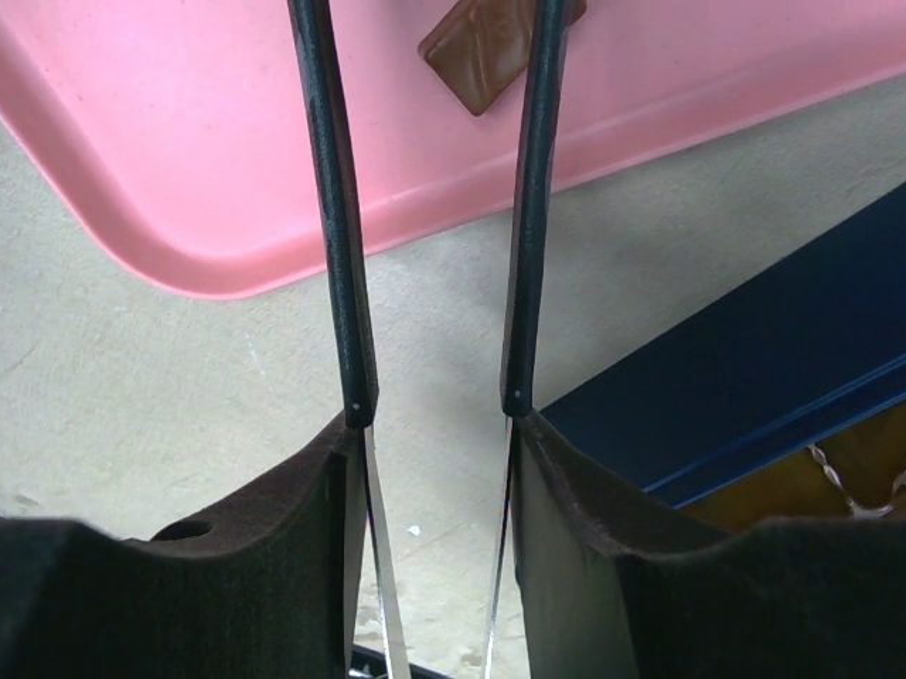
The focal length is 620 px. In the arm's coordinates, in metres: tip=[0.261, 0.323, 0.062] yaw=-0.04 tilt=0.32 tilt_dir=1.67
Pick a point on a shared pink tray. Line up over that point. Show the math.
Shared pink tray: at (140, 91)
Going straight down, the gripper lands at: (448, 308)
Gap right in the picture: about -0.079 m
Gap up in the picture: about 0.065 m
Picture right, in the arm's axes = (cos(yaw), sin(yaw)) = (cos(-0.04), sin(-0.04)) = (0.999, -0.040)
Picture up, in the arm's axes = (-sin(yaw), cos(yaw)) = (0.040, 0.999)
Move = gap right * picture right + gap up * picture up = -0.079 * (0.999, -0.040) + 0.065 * (0.040, 0.999) = (-0.076, 0.068) m
Target = tip + move = (0.261, 0.323) + (-0.076, 0.068) = (0.185, 0.391) m
Length of the move = sqrt((-0.076)^2 + 0.068^2) = 0.102 m
Lined up to begin with (within 0.02 m)? 0.102 >= 0.02, so no
